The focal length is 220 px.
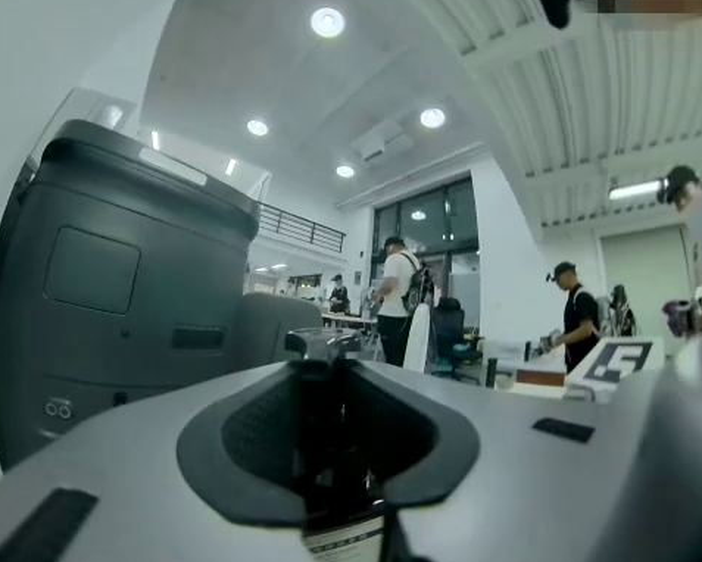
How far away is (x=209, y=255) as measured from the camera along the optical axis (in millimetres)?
406

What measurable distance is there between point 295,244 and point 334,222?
5.727 ft

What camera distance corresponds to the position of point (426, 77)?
3.15 meters

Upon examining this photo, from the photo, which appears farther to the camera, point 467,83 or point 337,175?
point 337,175

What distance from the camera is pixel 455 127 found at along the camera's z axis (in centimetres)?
416.6

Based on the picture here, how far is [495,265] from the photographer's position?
4.16 metres

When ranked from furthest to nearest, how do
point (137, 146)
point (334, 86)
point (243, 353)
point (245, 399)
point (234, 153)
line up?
point (234, 153), point (334, 86), point (243, 353), point (137, 146), point (245, 399)

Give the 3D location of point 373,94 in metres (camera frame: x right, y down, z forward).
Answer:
(0.563, -3.784, 3.655)

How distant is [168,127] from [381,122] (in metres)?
5.39

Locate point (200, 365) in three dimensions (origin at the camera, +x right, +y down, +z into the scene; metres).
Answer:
(-0.304, 0.184, 0.387)

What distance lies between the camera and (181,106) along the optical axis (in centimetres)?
328.2

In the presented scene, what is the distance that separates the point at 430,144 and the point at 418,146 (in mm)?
295

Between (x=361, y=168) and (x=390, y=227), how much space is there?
198.8cm

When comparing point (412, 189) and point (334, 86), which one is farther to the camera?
point (412, 189)

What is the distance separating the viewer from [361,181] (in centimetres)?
631.6

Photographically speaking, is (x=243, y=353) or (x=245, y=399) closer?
(x=245, y=399)

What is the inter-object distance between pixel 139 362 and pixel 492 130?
97.68 inches

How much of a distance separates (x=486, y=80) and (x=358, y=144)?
4371 millimetres

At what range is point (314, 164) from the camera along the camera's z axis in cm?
562.3

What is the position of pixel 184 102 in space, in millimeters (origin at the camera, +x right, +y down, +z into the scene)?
(-3684, -4027, 3199)

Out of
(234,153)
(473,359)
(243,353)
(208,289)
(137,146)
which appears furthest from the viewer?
(234,153)

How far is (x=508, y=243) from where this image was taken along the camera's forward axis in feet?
13.07

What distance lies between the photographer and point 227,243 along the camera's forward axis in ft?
1.46
